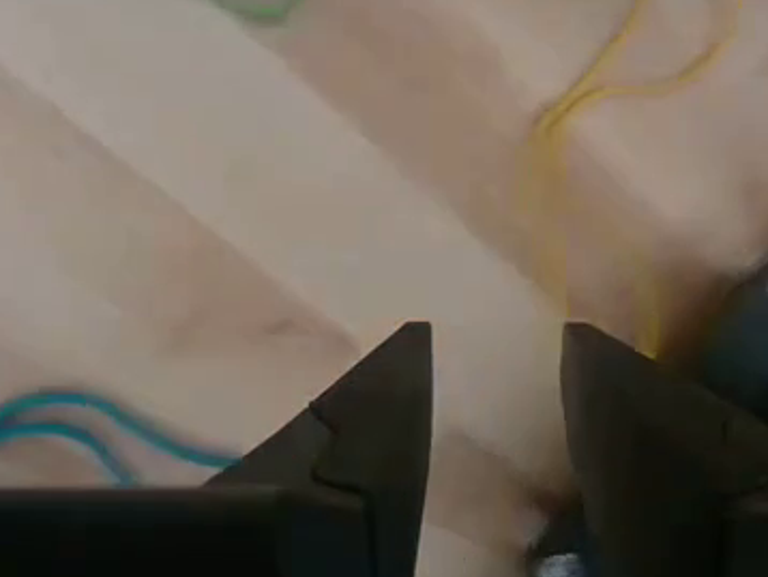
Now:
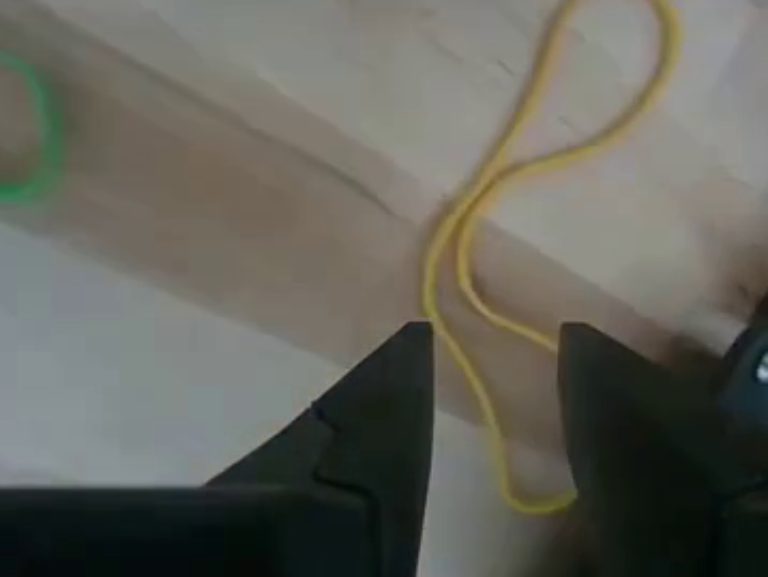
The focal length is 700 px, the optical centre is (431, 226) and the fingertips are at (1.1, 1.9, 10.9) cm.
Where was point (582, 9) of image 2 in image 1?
out of view
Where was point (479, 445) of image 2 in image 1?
[544, 313]
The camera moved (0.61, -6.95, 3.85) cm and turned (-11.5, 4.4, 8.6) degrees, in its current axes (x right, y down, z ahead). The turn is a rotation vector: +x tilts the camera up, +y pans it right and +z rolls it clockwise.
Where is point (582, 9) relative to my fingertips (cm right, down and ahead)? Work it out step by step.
Same point in image 1: out of view, so can't triangulate
Estimated depth ≈ 14.1 cm
Right of the camera = (x - centre x) × depth / focal length = (582 - 431) × 14.1 / 700 = 3.0 cm
Down from the camera = (y - centre y) × depth / focal length = (9 - 226) × 14.1 / 700 = -4.4 cm
From the fingertips = (right, down, depth) - fingertips = (3.0, -4.4, 14.1) - (1.1, 1.9, 10.9) = (1.9, -6.3, 3.2) cm
Would the fingertips close on that exact spot? no
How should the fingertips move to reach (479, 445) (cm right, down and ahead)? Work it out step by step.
Same point in image 1: (544, 313)
Lens distortion: small
With the camera's turn undone = (544, 313) rotated by (11.5, -4.4, -8.6) degrees = (490, 159)
Shift in y = 159 - 445 = -286 px
Pixels from centre = 159 - 226 = -67 px
Depth = (focal length × move down - pixels from centre × move ahead) / shift = (700 × (-6.95) - (-67) × 3.85) / (-286) = (-4865 - (-257.95)) / (-286) = -4607.05 / (-286) = 16.1 cm
Right of the camera = (x - centre x) × depth / focal length = (479 - 431) × 16.1 / 700 = 1.1 cm
Down from the camera = (y - centre y) × depth / focal length = (445 - 226) × 16.1 / 700 = 5.0 cm
From the fingertips = (right, down, depth) - fingertips = (1.1, 5.0, 16.1) - (1.1, 1.9, 10.9) = (0.0, 3.1, 5.2) cm
Would the fingertips close on that exact spot? no
